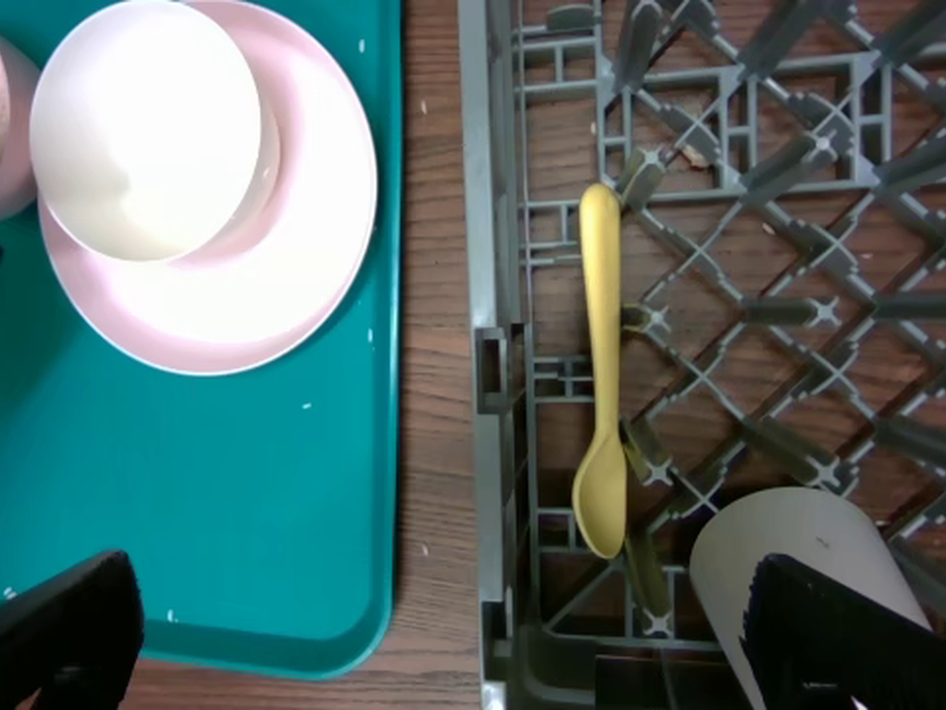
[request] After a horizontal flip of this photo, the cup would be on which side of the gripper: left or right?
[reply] Left
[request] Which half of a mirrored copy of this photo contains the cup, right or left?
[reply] Left
